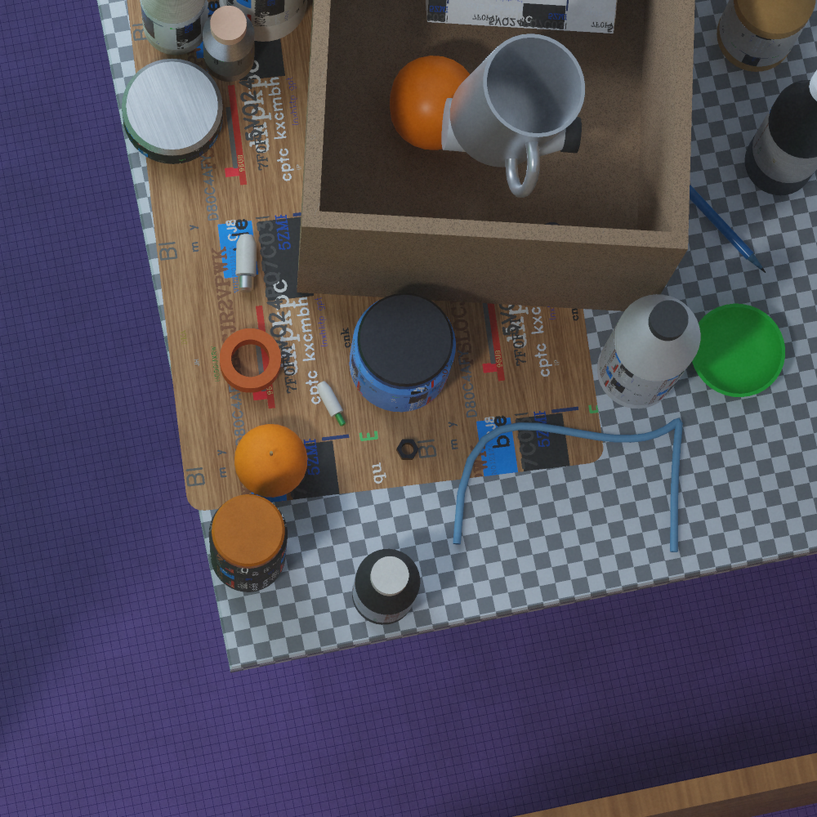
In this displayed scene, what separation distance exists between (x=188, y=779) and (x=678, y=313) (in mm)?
1059

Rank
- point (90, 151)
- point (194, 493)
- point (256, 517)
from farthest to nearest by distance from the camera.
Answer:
point (90, 151)
point (194, 493)
point (256, 517)

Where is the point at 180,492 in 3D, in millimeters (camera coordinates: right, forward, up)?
(-249, 3158, -91)

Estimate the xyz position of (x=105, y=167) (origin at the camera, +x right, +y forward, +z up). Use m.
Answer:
(-0.337, 3.224, 0.269)

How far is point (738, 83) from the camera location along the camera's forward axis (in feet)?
8.223

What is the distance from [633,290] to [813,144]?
0.189 m

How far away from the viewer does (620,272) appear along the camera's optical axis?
7.642 feet

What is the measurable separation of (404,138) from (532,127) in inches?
4.95

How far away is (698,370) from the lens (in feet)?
7.983

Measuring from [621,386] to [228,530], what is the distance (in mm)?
360

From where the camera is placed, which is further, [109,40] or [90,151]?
[90,151]

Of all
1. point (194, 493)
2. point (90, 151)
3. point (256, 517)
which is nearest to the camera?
point (256, 517)

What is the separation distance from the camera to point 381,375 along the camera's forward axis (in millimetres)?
2339

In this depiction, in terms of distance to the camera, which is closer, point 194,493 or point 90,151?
point 194,493

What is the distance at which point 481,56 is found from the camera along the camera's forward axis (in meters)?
2.495

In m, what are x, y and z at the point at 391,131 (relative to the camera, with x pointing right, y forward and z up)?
(-0.014, 2.477, 0.237)

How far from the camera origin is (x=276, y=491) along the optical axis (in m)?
2.375

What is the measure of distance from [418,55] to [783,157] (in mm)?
333

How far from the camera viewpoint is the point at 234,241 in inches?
96.62

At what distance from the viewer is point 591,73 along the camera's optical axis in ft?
8.193

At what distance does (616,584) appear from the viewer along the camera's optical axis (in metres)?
2.416

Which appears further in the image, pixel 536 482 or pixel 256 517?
pixel 536 482

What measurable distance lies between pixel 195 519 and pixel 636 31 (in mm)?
896
